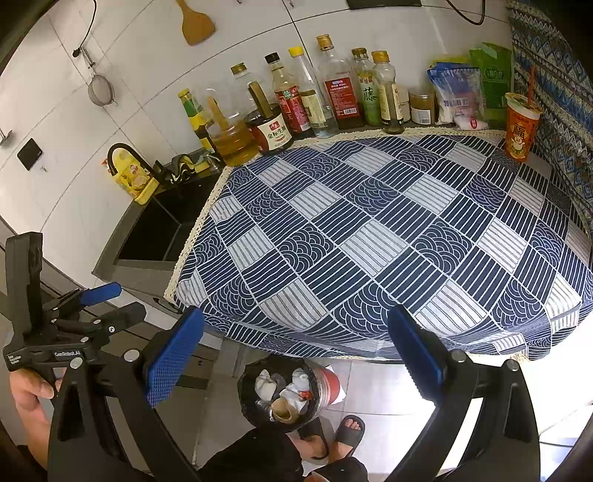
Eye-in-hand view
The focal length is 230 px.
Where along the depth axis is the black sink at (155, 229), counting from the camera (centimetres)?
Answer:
79.8 centimetres
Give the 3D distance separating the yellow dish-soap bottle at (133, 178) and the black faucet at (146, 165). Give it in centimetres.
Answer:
8.8 centimetres
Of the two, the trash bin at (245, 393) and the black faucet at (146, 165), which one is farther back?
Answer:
the black faucet
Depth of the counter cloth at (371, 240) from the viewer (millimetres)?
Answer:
323 millimetres
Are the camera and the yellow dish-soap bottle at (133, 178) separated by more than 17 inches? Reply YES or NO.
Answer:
YES
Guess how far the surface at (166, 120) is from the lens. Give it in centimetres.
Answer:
62.9 centimetres
